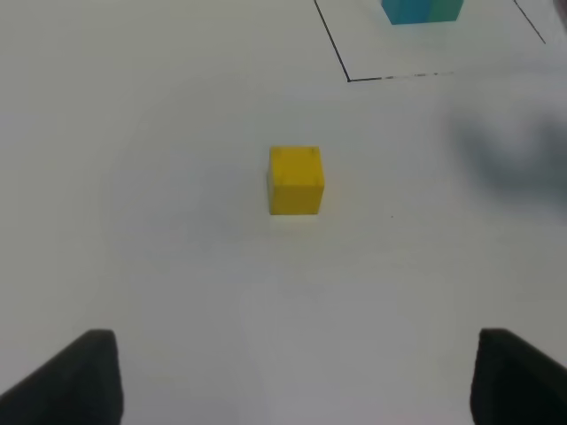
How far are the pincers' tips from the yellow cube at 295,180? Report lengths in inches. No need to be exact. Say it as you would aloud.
twelve inches

